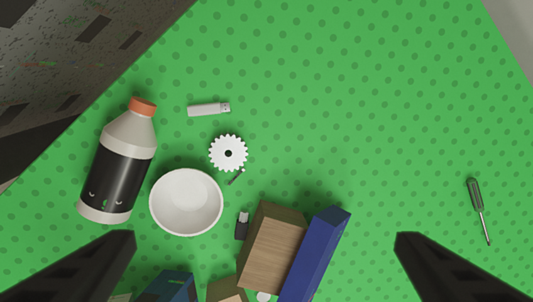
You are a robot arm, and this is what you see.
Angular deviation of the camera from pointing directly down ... 16 degrees
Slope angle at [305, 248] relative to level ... 37 degrees
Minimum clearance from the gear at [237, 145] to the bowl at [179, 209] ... 1.3 centimeters
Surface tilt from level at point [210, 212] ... 53 degrees
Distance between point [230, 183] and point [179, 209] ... 8.0 centimeters
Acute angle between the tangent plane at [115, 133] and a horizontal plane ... 40 degrees
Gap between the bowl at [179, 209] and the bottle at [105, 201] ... 1.3 centimeters
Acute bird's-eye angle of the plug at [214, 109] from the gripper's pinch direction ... 6 degrees
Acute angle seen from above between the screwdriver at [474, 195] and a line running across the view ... 66 degrees
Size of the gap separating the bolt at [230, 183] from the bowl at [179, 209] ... 1.8 centimeters
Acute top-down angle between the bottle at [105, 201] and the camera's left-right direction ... 65 degrees
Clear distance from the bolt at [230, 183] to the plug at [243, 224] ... 4.0 centimeters
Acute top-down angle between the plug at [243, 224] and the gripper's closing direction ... 80 degrees
